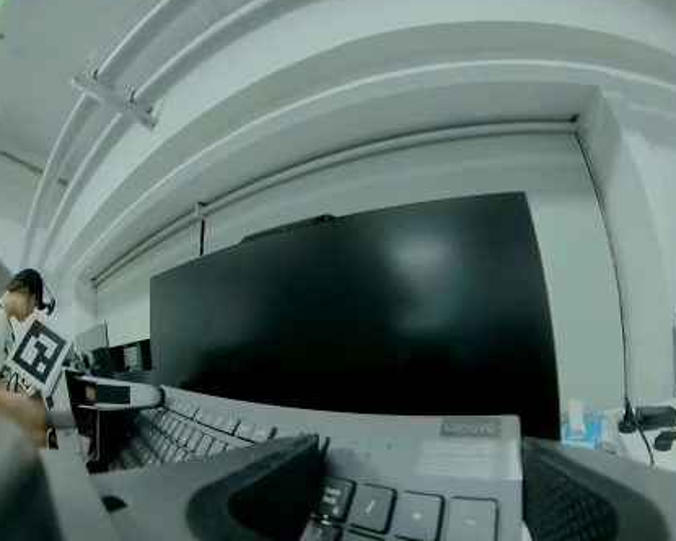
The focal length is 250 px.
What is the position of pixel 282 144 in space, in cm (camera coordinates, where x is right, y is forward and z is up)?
(-23.7, 100.8, 50.5)

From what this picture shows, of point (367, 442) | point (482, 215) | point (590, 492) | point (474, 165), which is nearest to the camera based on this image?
point (590, 492)

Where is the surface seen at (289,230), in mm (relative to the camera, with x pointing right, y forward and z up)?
(-58, 304, 47)

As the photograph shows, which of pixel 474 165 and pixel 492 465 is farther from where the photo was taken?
pixel 474 165

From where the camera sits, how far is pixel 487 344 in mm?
191

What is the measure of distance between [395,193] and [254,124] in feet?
2.140

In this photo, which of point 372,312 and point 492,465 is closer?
point 492,465

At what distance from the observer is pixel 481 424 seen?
0.069 meters

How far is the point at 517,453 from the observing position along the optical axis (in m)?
0.053

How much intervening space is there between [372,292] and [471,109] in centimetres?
92.5

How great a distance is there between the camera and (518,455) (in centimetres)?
5.2

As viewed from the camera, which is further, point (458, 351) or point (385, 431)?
point (458, 351)

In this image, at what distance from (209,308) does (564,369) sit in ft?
3.203

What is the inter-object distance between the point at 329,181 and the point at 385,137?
0.932ft

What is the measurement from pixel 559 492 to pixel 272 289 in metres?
0.295

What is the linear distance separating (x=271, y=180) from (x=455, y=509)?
1253 mm

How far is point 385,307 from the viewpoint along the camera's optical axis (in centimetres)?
23.8

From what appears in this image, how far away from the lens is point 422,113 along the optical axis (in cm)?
82.8

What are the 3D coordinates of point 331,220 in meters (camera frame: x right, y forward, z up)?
(-0.008, 0.286, 0.055)

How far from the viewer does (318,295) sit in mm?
269

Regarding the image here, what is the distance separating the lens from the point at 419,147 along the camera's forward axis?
918 mm

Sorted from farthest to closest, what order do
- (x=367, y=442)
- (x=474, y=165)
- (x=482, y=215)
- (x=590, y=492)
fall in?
(x=474, y=165) > (x=482, y=215) > (x=367, y=442) > (x=590, y=492)

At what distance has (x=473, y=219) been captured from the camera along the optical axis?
0.742 ft
